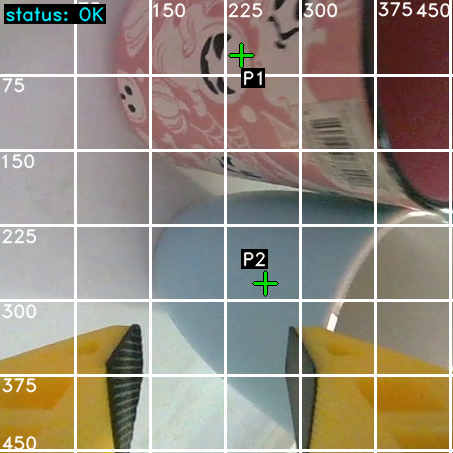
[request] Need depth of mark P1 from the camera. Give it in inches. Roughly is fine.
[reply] 4 inches
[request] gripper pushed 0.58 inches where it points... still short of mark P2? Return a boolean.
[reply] true
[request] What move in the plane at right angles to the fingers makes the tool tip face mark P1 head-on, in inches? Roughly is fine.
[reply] right 0 inches and up 2 inches
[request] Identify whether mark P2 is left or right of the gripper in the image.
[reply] right
